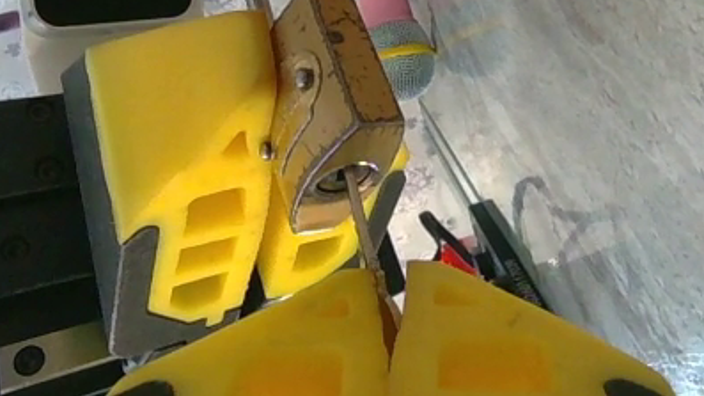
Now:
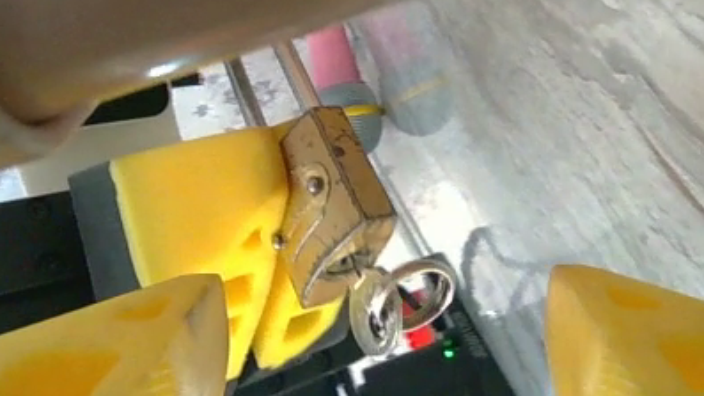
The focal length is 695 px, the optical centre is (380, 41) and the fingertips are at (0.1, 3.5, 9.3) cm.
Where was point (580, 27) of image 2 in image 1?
out of view
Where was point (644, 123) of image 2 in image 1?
out of view
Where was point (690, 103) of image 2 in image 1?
out of view
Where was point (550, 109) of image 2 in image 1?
[665, 21]
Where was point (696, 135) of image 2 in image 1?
out of view
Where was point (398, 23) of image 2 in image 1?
out of view
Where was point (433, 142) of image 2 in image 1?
[494, 80]
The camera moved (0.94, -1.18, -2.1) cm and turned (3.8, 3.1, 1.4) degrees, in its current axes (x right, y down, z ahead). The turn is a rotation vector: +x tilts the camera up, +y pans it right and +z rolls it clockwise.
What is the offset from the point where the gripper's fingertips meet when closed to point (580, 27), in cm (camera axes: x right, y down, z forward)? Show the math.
Match in image 1: out of view, so can't triangulate
Depth ≈ 13.1 cm
Right of the camera = (x - centre x) × depth / focal length = (580 - 380) × 13.1 / 695 = 3.8 cm
Down from the camera = (y - centre y) × depth / focal length = (27 - 41) × 13.1 / 695 = -0.3 cm
Offset = (right, down, depth) - fingertips = (3.8, -0.3, 13.1) - (0.1, 3.5, 9.3) = (3.7, -3.8, 3.8) cm
Between the fingers? no
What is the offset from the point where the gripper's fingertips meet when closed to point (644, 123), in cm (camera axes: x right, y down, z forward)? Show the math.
Match in image 1: out of view, so can't triangulate
Depth ≈ 11.7 cm
Right of the camera = (x - centre x) × depth / focal length = (644 - 380) × 11.7 / 695 = 4.4 cm
Down from the camera = (y - centre y) × depth / focal length = (123 - 41) × 11.7 / 695 = 1.4 cm
Offset = (right, down, depth) - fingertips = (4.4, 1.4, 11.7) - (0.1, 3.5, 9.3) = (4.3, -2.1, 2.4) cm
Between the fingers? no
